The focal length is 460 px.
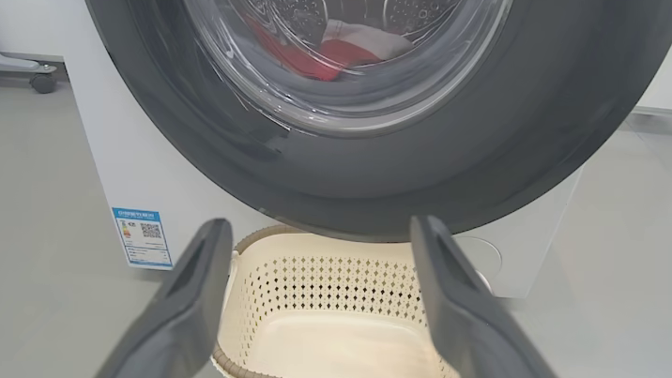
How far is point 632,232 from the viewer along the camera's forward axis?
850 millimetres

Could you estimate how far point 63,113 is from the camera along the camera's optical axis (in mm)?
1081

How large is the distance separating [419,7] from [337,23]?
3.75 inches

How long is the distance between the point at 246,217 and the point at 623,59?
0.439 metres

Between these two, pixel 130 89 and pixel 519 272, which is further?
pixel 519 272

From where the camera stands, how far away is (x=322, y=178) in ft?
1.494

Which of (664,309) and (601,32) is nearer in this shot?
(601,32)

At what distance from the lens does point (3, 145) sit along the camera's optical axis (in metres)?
0.954

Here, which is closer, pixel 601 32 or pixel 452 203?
pixel 601 32

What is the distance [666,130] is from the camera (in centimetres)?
119.4

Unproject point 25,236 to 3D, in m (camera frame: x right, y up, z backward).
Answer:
(-0.517, -0.081, -0.738)

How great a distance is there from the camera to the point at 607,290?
0.729 metres

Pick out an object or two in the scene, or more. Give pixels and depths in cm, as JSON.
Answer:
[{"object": "door", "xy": [605, 54], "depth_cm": 28.9}, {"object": "clothes", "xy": [343, 51], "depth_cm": 53.9}]

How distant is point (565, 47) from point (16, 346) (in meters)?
0.697

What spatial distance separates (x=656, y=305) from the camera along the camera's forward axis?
712 mm

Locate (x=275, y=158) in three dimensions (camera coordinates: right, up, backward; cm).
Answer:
(-6.3, 3.1, -47.6)

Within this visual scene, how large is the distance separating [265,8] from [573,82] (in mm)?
347

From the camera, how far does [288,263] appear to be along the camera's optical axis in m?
0.599
